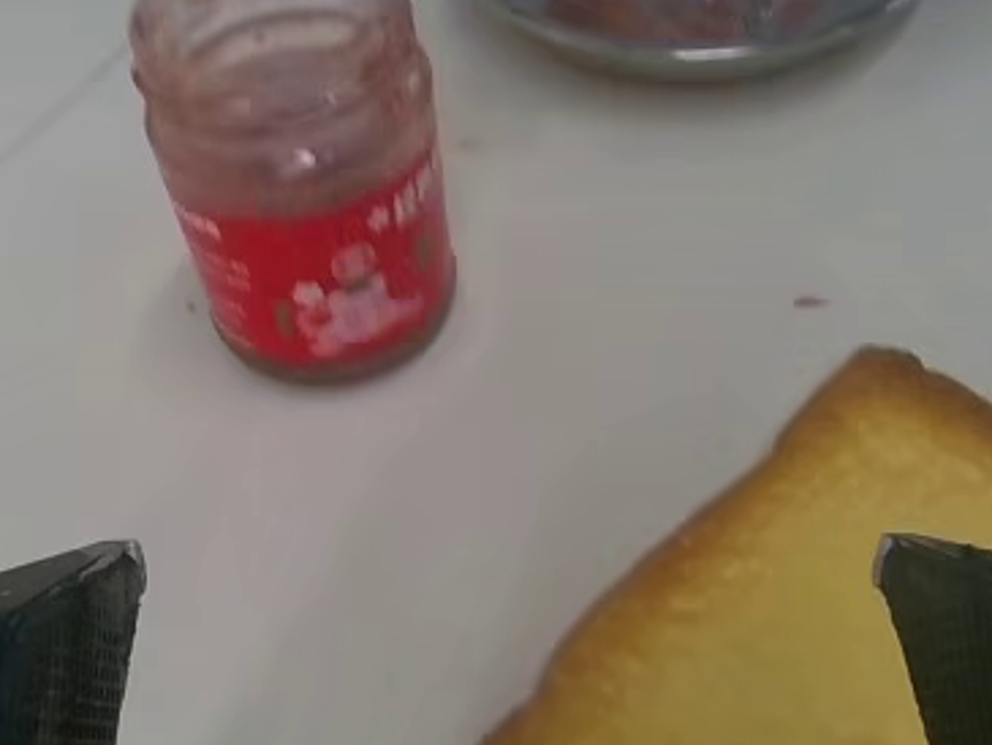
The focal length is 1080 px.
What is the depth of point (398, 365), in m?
0.243
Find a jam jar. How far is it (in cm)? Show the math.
Position in the image: (354, 284)
Opposite edges: (170, 196), (432, 114)
Span in pixels = √((432 - 170)² + (196 - 114)²) = 275 px
Physical span ≈ 5.2 cm
Distance from the camera = focal length × physical span / span in pixels = 1080 × 5.2 / 275 = 20.4 cm
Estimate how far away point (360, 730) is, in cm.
19.3
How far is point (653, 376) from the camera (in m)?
0.234
